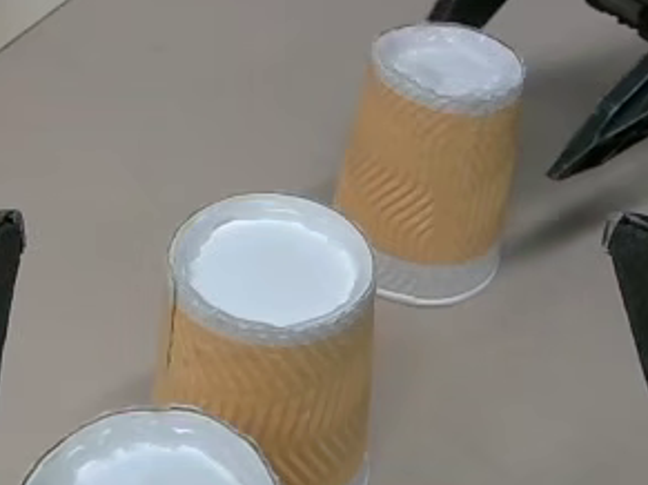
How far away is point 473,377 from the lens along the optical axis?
29.8 cm

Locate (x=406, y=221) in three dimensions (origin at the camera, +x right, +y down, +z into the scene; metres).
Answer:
(0.028, -0.008, 0.310)

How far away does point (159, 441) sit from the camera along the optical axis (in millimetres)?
180

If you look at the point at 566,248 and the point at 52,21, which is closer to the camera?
the point at 566,248

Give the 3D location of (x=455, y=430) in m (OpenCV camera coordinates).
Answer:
(0.040, 0.058, 0.282)

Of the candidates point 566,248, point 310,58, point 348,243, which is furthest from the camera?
point 310,58

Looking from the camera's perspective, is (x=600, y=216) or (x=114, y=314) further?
(x=600, y=216)

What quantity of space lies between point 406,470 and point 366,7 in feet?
0.968

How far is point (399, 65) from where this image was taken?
0.966 ft

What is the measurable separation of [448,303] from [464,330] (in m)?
0.013

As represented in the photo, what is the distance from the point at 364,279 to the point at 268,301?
0.97 inches

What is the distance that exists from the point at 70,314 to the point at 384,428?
0.112 m

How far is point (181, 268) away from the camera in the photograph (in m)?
0.220

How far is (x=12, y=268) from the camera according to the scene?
9.6cm

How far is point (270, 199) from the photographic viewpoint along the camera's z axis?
0.785 feet

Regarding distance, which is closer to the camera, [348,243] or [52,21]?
[348,243]

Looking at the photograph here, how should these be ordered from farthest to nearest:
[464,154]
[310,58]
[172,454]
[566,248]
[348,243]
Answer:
[310,58] → [566,248] → [464,154] → [348,243] → [172,454]

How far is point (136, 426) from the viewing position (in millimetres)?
181

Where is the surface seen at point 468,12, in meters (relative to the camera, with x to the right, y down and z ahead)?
(0.058, -0.094, 0.358)

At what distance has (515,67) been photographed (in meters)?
0.295

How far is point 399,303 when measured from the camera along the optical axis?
320 mm

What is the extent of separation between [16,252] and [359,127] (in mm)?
223

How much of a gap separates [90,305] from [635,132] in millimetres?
199
